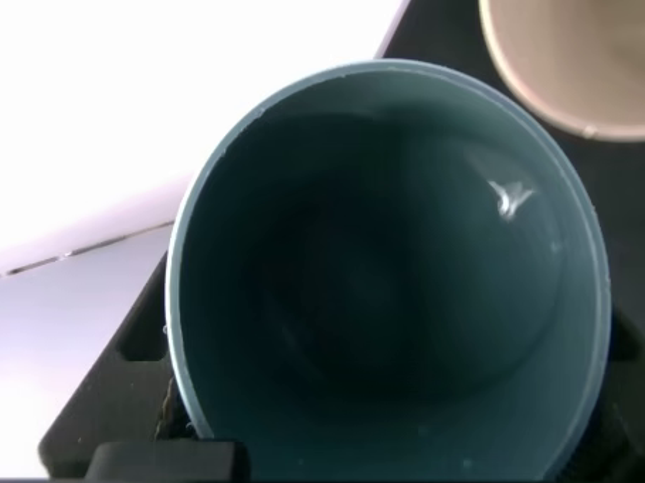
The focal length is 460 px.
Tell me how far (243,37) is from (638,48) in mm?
204

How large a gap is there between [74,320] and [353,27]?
31.3 centimetres

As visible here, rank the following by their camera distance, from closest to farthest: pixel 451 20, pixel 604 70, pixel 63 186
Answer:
pixel 604 70 → pixel 451 20 → pixel 63 186

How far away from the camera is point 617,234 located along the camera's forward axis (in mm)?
218

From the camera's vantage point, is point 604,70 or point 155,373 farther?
point 604,70

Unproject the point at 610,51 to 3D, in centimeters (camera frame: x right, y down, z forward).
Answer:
(9.7, -6.4, 15.3)

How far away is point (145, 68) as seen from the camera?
267 mm

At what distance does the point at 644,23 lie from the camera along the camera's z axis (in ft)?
0.539

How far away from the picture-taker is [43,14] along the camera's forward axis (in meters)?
0.215

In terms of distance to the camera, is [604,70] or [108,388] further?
[604,70]

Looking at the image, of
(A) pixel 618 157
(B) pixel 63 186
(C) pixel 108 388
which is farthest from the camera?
(B) pixel 63 186

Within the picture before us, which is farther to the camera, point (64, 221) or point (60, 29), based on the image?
point (64, 221)

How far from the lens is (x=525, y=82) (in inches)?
5.22

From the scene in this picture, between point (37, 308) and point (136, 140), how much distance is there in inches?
6.76

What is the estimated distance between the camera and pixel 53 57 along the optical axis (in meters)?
0.236

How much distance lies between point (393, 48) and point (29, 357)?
0.358 m

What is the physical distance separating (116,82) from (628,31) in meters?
0.253

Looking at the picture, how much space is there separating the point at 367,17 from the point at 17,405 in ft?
1.242

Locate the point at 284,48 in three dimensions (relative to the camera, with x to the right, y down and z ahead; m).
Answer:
(-0.025, -0.125, 0.296)

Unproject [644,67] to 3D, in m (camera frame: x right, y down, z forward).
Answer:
(0.108, -0.059, 0.153)

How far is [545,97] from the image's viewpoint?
0.131 metres

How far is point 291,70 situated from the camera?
315 millimetres

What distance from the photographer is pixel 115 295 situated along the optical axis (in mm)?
384
